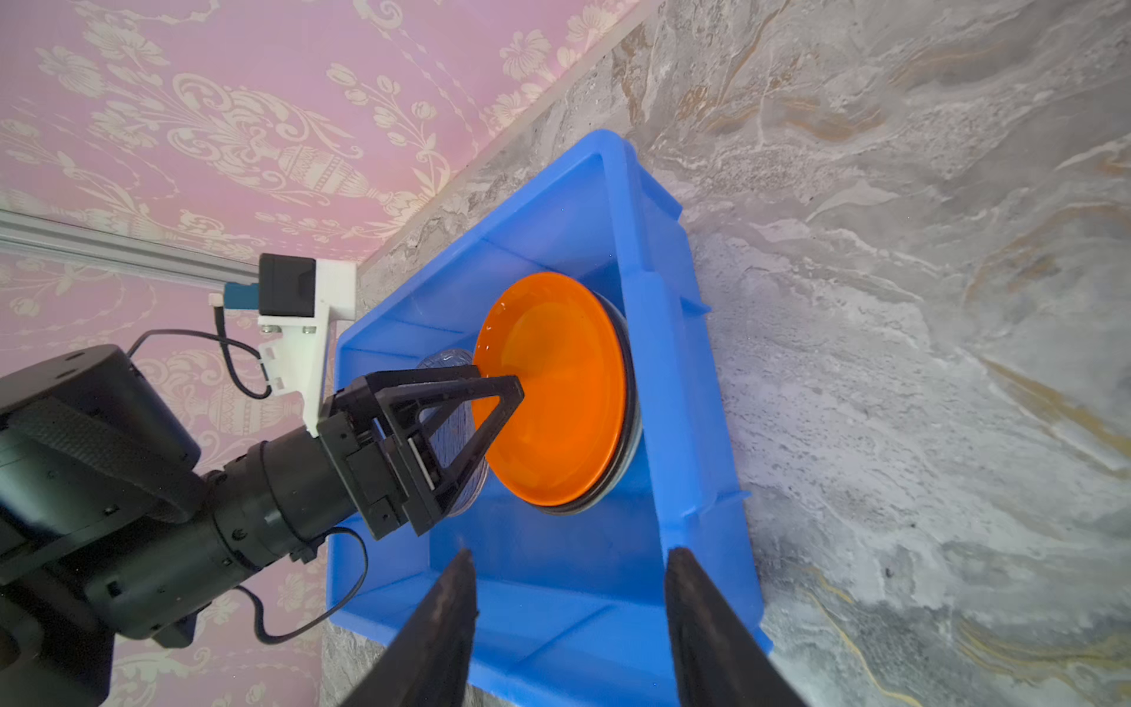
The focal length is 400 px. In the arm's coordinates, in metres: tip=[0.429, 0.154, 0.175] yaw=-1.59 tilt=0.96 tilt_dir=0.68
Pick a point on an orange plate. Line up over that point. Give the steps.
Orange plate: pixel (556, 392)
Spot straight below the gripper: (692, 530)
Error right in the image ≈ -0.124 m
Error up in the image ≈ 0.060 m
Image right, in the arm's axes = (cos(yaw), sin(yaw)) = (cos(-1.59), sin(-1.59)) = (-0.019, -1.000)
Image up, in the arm's axes = (-sin(yaw), cos(yaw)) = (1.000, -0.019)
Move = error right × image right + error up × image up = -0.124 × (-0.019, -1.000) + 0.060 × (1.000, -0.019) = (0.062, 0.123) m
Target = tip + move = (0.429, 0.154) + (0.062, 0.123) = (0.491, 0.277) m
Length of the move = √(0.062² + 0.123²) = 0.138 m
Lined up to begin with (within 0.02 m)? 0.138 ≥ 0.02, so no
